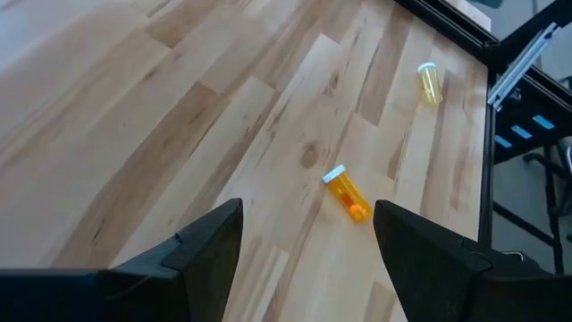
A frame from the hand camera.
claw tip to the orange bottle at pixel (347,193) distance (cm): 21.9
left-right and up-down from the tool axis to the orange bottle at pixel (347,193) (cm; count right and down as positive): (5.5, 8.6)
